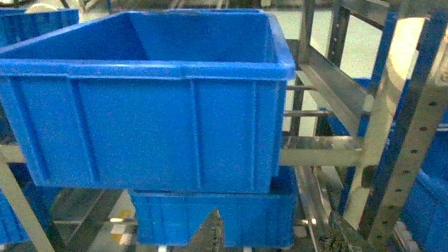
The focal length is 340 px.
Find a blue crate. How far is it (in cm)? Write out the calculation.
Position in the image: (109, 141)
Edges: (1, 100), (283, 100)
Size in pixels = 283 - 1 = 282 px
True size ≈ 31.8 cm
Distance = focal length · true size / size in pixels = 340 · 31.8 / 282 = 38.3 cm
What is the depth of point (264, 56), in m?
0.77
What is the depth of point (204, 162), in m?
0.41
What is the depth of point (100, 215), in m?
1.01
